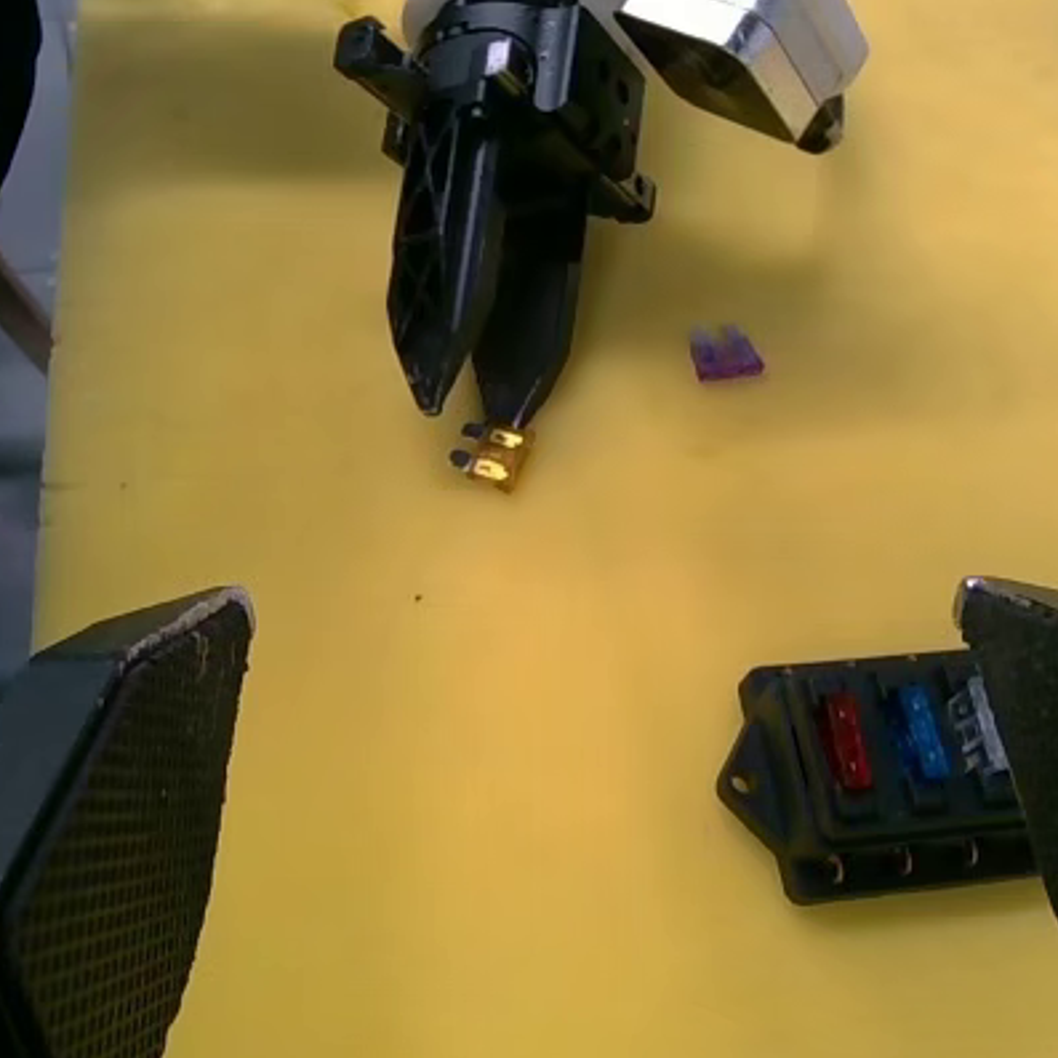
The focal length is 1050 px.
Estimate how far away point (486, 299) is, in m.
0.25
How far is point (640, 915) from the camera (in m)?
0.21
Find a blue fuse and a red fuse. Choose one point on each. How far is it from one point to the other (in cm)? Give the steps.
Blue fuse: at (920, 739), depth ~ 20.6 cm
Red fuse: at (843, 731), depth ~ 20.7 cm
Gap across the image ~ 1.5 cm
Depth gap = 20.7 - 20.6 = 0.1 cm
Total distance = sqrt(gap across the image**2 + depth gap**2) = sqrt(1.5**2 + 0.1**2) = 1.5 cm
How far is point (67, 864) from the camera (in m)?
0.06
